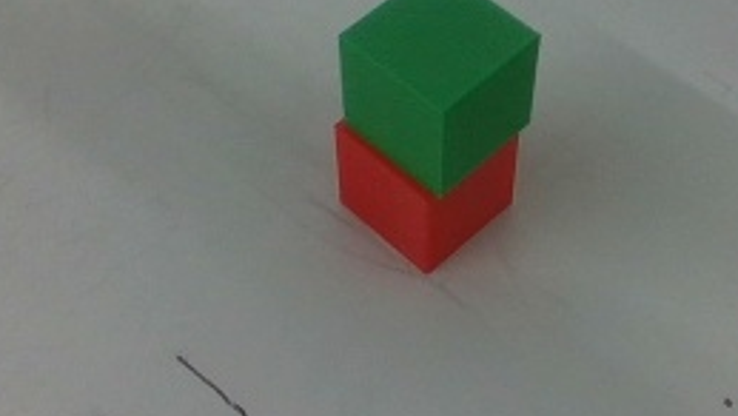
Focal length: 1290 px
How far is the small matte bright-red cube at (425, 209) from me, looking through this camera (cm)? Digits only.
47.4
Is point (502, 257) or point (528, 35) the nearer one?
point (528, 35)
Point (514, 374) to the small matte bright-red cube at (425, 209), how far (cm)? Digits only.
7.1
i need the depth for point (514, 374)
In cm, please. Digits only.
48.4
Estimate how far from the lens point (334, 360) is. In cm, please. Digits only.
48.9
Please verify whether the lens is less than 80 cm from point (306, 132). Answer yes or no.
yes
